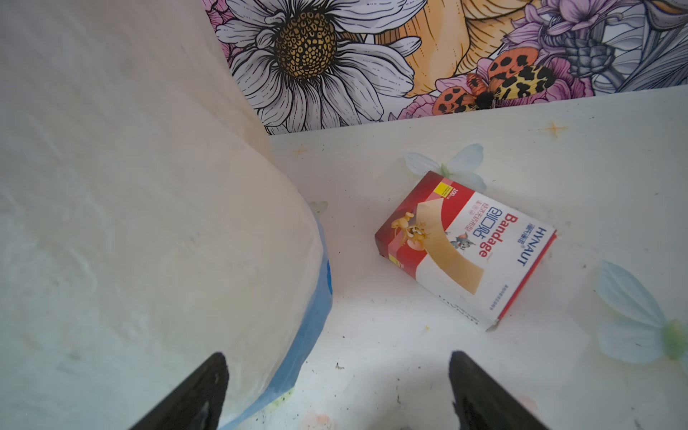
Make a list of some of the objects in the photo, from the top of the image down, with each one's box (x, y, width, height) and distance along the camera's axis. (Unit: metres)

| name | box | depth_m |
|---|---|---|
| white plastic bag | [0, 0, 323, 429] | 0.081 |
| red white bandage box | [375, 172, 181, 158] | 0.226 |

